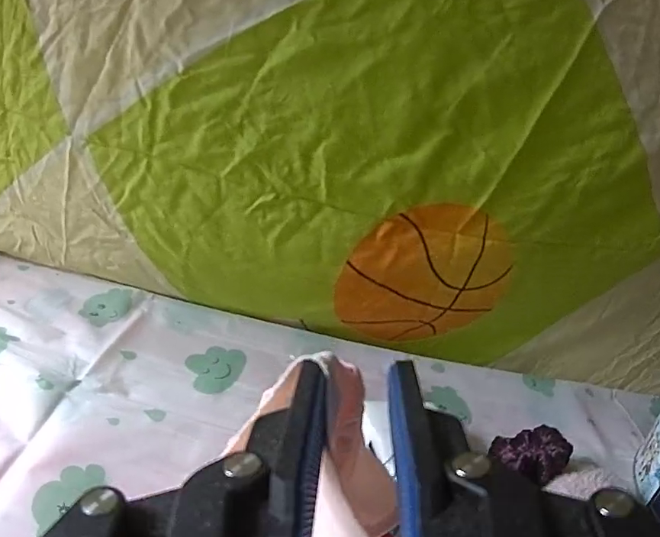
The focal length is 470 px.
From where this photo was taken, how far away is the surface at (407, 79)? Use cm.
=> Estimated at 31.8 centimetres.
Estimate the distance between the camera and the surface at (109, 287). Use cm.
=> Looks like 40.7 centimetres.
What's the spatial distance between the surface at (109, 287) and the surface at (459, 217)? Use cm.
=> Somewhere around 32.1 centimetres.
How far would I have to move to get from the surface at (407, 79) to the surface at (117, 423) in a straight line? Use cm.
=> Approximately 30.6 centimetres.
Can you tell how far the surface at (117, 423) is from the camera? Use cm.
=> 25.6 centimetres from the camera.
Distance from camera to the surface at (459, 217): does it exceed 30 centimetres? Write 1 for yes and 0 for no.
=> 1
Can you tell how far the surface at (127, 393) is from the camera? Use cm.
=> Roughly 28.7 centimetres from the viewpoint.
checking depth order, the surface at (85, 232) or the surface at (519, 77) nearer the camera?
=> The surface at (519, 77) is closer to the camera.
